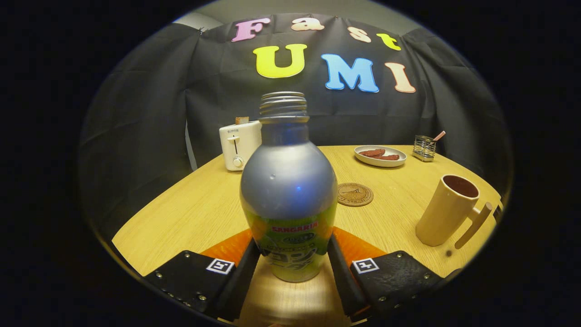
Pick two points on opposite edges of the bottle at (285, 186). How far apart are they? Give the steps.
True span ~ 5.8 cm
Edges: (240, 186), (337, 186)
Span in the image = 337 - 240 = 97 px
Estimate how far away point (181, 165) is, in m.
0.698
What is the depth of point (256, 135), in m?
0.428
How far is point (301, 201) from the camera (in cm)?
7.5
